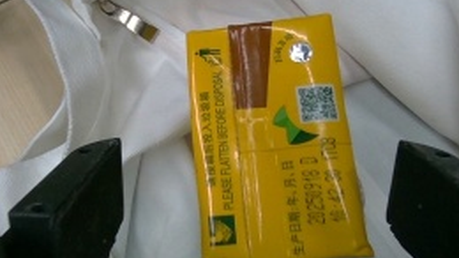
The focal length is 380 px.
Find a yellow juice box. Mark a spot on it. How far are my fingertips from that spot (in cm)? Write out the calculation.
Where the fingertips would meet: pixel (248, 162), depth ~ 11.2 cm
Yellow juice box: pixel (279, 198), depth ~ 9.1 cm
Forward = object depth - fingertip depth = 9.1 - 11.2 = -2.1 cm
Right of the fingertips ~ 0.6 cm
Down from the fingertips ~ 0.7 cm
Total distance = sqrt(forward**2 + right**2 + down**2) = sqrt((-2.1)**2 + 0.6**2 + 0.7**2) = 2.3 cm
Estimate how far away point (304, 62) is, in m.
0.099
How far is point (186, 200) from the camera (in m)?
0.177
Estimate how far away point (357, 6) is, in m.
0.189
